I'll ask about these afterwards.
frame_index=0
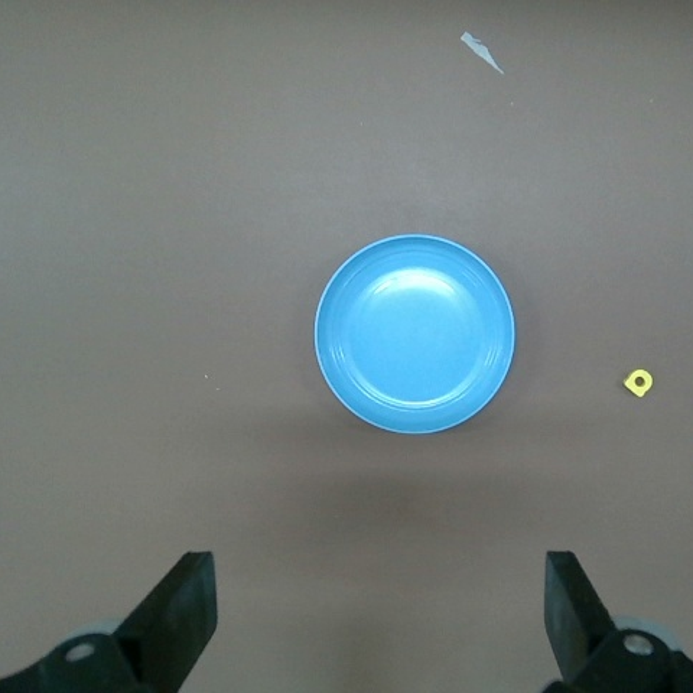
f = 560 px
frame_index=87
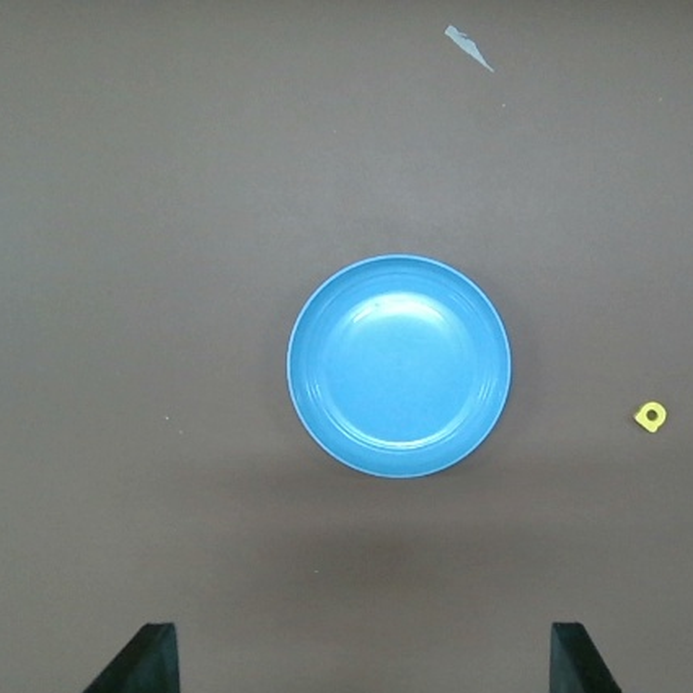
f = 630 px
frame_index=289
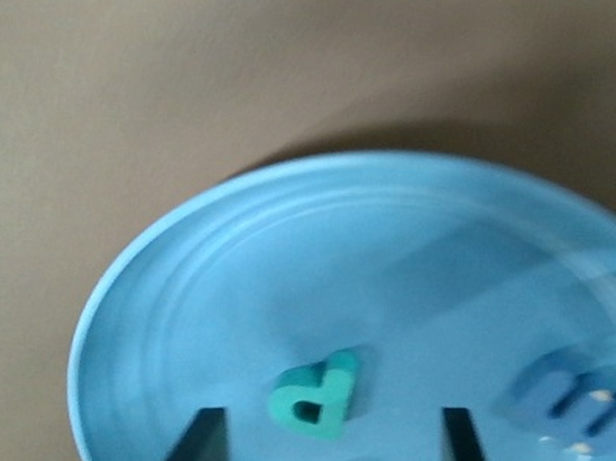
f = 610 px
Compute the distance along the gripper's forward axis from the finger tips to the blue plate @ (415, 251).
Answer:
Approximately 1.2 cm
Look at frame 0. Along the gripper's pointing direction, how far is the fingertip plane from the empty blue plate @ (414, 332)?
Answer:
Approximately 41.3 cm
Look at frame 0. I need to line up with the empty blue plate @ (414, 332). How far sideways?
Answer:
Right by 0.6 cm
